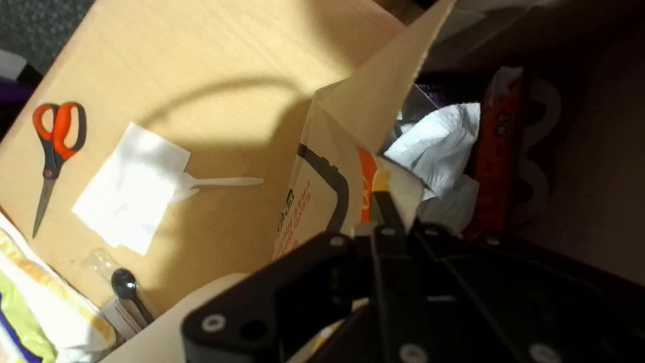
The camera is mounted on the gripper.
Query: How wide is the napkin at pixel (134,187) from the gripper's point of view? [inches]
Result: 4.5
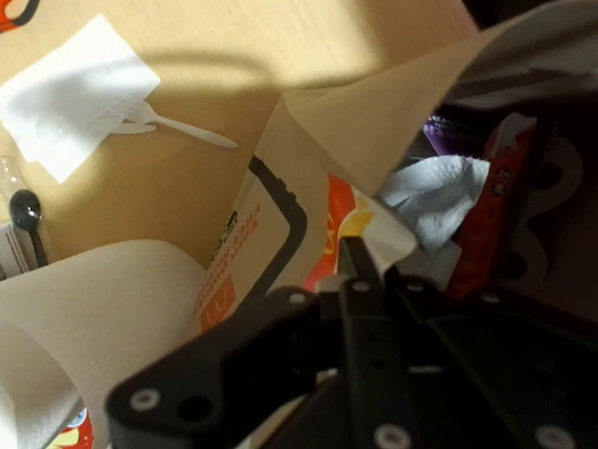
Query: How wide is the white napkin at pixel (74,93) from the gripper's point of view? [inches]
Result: 4.5
